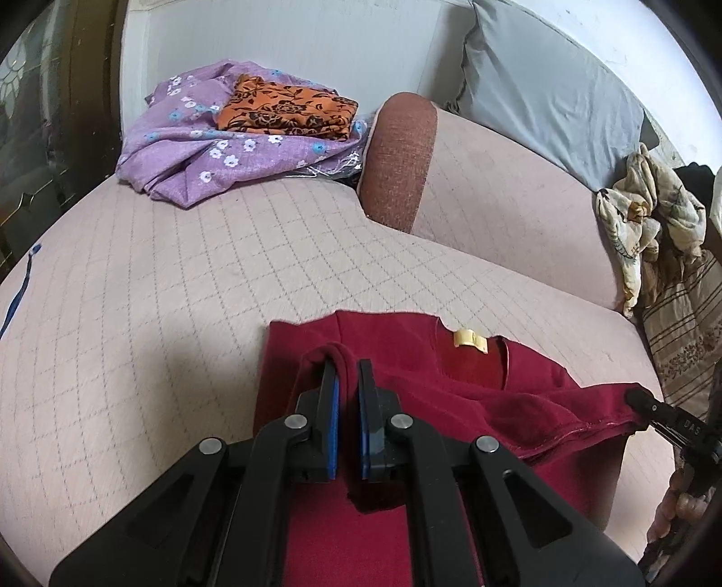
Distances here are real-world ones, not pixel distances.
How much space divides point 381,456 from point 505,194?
474 mm

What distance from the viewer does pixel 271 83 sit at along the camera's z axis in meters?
0.481

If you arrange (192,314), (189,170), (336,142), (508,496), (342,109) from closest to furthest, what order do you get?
(508,496) → (192,314) → (189,170) → (336,142) → (342,109)

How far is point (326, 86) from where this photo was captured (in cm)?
54.5

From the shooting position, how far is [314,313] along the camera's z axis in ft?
0.902

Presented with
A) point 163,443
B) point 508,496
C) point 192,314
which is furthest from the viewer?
point 192,314

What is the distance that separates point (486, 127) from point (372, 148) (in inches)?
10.07

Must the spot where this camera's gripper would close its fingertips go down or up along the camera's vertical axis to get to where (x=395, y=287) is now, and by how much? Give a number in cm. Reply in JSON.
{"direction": "up", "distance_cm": 4.5}

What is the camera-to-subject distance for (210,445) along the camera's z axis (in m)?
0.065

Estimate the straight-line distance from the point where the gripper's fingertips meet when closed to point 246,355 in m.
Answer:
0.129

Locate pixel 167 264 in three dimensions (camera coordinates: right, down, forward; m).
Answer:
(-0.206, -0.036, 0.270)

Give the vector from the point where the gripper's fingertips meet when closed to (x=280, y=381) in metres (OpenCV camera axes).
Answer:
(-0.047, 0.024, 0.052)

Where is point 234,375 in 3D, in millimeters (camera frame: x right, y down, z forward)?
(-93, 64, 209)

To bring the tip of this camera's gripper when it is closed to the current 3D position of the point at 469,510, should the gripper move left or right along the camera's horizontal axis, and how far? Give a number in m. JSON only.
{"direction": "right", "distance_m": 0.034}

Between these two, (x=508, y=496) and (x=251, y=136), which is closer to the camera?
(x=508, y=496)

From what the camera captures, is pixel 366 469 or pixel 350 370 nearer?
pixel 366 469

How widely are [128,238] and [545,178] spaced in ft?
2.274

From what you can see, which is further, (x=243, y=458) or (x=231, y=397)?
(x=231, y=397)

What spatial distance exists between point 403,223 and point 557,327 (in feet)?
1.027

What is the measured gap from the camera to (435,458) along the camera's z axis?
0.200ft

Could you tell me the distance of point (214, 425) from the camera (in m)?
0.176

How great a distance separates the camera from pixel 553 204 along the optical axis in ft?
1.309

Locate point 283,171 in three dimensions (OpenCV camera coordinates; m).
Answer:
(-0.100, -0.193, 0.394)

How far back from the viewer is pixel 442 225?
0.442m

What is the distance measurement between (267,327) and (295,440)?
0.619 ft

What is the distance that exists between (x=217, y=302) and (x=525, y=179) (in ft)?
1.688

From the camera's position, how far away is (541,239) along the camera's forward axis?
1.385 ft
